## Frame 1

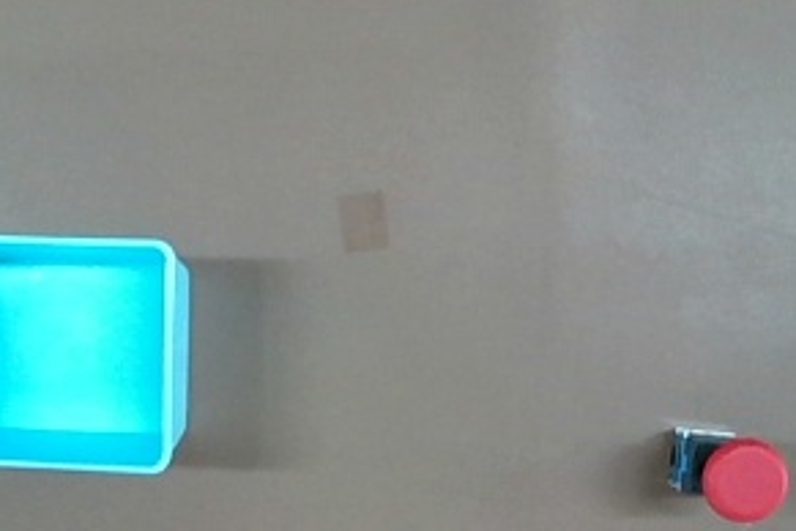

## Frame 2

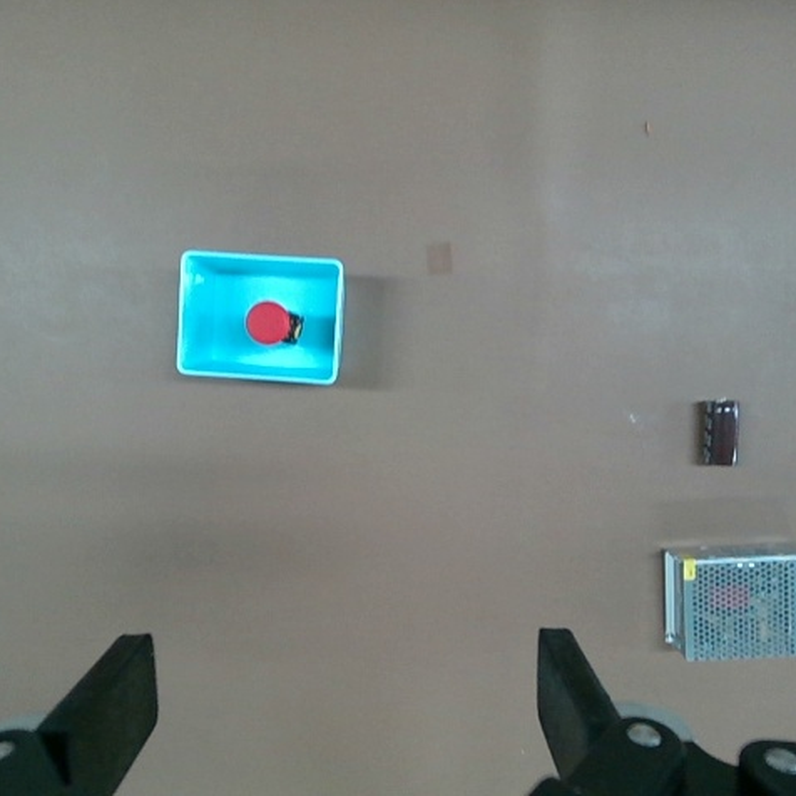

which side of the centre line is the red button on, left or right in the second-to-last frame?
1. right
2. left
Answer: 1.
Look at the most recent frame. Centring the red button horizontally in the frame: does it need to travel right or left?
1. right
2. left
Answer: 1.
